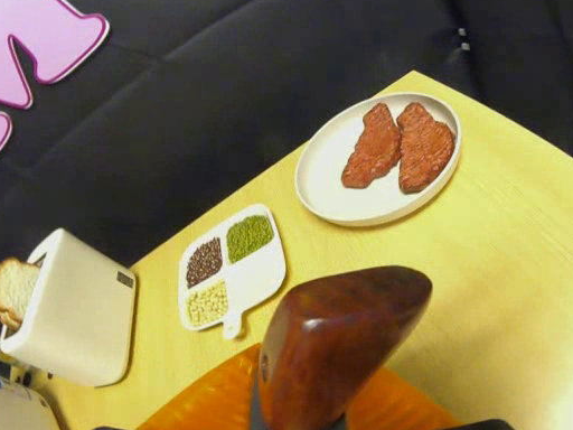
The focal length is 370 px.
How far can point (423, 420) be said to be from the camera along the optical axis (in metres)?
0.08

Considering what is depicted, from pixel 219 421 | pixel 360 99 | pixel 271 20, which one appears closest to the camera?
pixel 219 421

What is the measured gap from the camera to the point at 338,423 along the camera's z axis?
3.10 inches

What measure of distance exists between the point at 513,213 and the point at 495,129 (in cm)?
12.3

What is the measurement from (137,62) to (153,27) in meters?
0.07

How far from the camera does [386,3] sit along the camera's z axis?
564 mm

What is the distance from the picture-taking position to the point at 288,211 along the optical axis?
0.44 metres

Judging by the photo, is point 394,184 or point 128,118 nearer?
point 394,184

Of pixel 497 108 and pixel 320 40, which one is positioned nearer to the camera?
pixel 320 40

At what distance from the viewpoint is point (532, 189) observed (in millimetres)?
262

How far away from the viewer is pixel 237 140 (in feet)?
2.08

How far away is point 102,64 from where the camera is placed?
474mm

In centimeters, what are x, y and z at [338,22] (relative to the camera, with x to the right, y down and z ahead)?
(9.4, -39.2, 56.2)

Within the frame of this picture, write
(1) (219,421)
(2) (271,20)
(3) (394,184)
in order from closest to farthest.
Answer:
(1) (219,421), (3) (394,184), (2) (271,20)

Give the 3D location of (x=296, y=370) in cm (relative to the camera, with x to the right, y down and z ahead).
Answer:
(0.2, 3.6, 6.7)

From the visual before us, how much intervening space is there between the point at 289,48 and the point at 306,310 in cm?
60.7

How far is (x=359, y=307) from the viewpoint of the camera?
0.216ft

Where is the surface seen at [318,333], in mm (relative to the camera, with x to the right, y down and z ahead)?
(6, 25, 63)

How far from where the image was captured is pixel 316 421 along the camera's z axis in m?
0.07

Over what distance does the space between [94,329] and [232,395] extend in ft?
1.33

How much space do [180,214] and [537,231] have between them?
59.8cm

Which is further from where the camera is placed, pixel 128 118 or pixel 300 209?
pixel 128 118

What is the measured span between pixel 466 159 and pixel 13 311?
0.56m
